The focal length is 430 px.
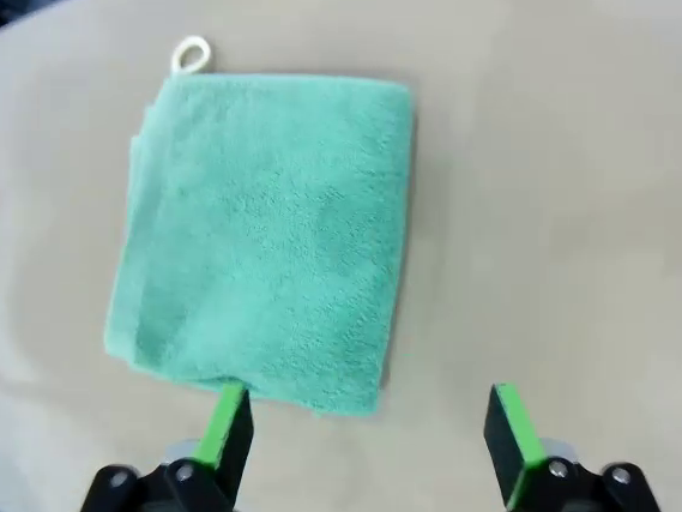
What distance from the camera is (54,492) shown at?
354 mm

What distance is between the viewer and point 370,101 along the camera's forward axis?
21.3cm

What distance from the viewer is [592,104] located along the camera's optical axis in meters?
0.204

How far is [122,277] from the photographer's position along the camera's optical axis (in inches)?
9.51

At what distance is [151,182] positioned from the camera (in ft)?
0.808

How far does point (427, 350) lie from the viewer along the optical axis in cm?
24.3

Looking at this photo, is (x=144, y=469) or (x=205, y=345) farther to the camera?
(x=144, y=469)

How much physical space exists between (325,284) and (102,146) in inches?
7.55

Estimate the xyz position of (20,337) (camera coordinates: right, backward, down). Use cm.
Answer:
(-29.9, -32.3, 7.2)

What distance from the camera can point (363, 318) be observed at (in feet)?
0.749

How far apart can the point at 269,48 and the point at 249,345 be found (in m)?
0.175

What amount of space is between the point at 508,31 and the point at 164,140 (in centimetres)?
21.1

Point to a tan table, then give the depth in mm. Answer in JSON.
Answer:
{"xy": [573, 192], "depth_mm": 214}

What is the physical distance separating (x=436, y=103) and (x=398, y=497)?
24.9 cm

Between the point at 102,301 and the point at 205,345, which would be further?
the point at 102,301

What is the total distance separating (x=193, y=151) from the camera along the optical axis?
23.9 centimetres

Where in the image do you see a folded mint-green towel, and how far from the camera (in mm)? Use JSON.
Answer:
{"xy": [267, 235], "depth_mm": 234}

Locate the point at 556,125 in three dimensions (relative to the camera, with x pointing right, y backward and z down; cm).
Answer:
(11.7, -21.1, -7.3)

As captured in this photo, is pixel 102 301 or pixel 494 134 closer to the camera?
pixel 494 134
